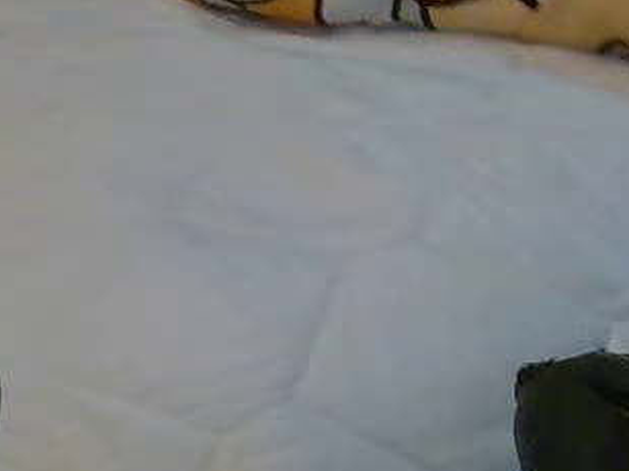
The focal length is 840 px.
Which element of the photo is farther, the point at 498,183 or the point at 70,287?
the point at 498,183

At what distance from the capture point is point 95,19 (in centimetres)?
61.6

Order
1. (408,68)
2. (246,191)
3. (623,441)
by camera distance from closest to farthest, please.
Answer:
(623,441), (246,191), (408,68)

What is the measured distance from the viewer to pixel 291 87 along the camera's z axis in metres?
0.522

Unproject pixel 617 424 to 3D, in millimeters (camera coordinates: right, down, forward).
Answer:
(29, 19, 85)

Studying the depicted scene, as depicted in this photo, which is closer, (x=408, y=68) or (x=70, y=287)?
(x=70, y=287)

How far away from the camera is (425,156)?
0.463 m

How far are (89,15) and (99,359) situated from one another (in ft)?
1.148

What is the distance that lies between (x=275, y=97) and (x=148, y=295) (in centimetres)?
17.9

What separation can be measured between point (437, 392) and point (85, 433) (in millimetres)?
147

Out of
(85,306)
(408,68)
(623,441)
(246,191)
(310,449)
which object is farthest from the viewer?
(408,68)

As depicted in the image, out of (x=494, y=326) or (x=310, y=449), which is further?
(x=494, y=326)

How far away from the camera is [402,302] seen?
38.5cm

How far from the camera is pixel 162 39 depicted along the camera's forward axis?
58.1 centimetres

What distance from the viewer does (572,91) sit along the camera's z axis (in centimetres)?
50.3

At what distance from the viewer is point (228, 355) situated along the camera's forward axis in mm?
358

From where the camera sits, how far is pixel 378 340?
36.9cm

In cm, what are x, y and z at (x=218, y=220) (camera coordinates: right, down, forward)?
(-4.9, -0.7, 42.7)

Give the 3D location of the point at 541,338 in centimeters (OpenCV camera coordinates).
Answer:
(9.8, 4.7, 38.4)

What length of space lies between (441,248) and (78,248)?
176 mm

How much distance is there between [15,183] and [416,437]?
0.863 feet

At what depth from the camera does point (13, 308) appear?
37.9cm

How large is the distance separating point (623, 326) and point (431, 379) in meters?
0.099
